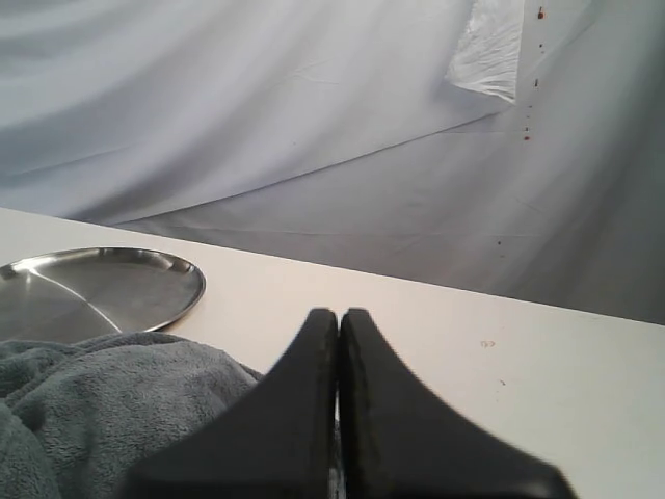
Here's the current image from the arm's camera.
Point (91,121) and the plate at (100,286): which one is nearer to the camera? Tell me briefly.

Closer: the plate at (100,286)

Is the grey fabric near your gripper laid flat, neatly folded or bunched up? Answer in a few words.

Bunched up

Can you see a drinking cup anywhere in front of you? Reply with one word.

No

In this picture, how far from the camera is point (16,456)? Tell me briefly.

25.6 centimetres, roughly.

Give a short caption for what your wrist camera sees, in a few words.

Silver tray and towel on white table

